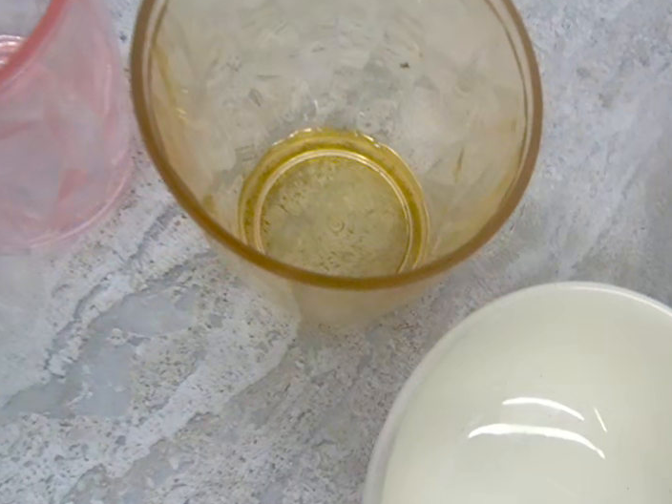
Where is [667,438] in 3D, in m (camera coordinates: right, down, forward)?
(0.101, 0.053, 0.176)

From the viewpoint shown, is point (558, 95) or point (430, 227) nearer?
point (430, 227)

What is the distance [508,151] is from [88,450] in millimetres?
147

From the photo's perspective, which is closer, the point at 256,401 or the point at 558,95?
the point at 256,401

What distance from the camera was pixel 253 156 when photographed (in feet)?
0.736

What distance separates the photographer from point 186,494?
7.90 inches

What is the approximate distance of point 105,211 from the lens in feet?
0.720

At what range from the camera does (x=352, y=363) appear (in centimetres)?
21.4

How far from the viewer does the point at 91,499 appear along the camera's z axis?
0.655 ft

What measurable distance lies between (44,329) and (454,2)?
14.9cm

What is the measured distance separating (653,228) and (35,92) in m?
0.199

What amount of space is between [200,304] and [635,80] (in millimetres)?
184

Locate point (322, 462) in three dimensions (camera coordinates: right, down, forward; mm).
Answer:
(-4, 63, 204)

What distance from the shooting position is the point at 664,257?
0.748 feet

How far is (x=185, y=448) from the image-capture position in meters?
0.205

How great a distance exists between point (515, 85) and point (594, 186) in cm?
10.5

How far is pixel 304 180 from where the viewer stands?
0.229 meters

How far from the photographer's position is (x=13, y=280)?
0.217 m

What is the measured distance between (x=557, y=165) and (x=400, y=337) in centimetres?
8.7

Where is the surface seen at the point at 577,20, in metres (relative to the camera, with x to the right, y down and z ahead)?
(0.098, -0.087, 0.254)
